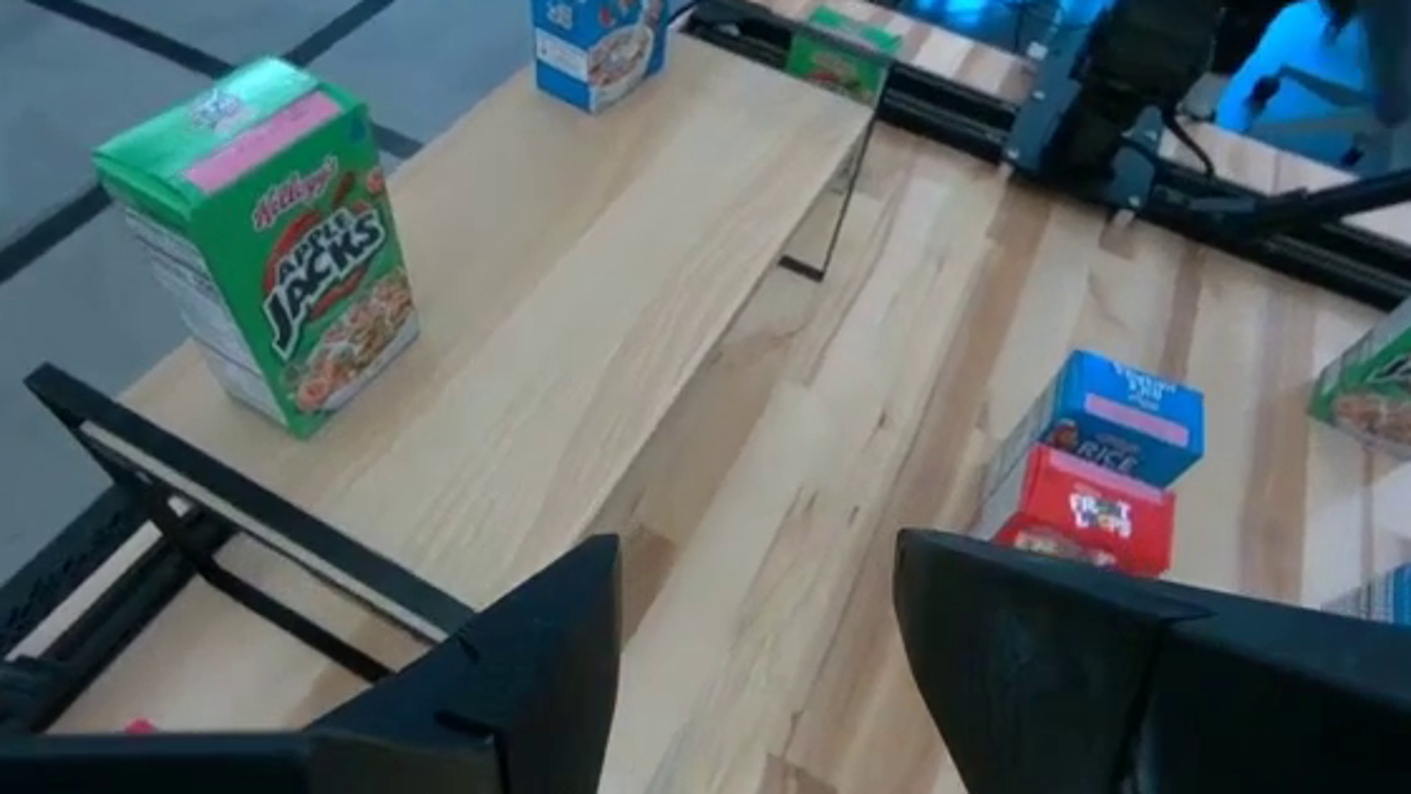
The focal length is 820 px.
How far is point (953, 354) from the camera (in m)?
0.607
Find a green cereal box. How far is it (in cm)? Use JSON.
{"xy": [240, 177], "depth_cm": 24.0}
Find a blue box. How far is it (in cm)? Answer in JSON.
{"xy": [600, 6], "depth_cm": 42.3}
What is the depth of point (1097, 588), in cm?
7.2
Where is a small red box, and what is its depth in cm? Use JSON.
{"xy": [1069, 510], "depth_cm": 38.8}
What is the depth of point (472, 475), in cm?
33.0
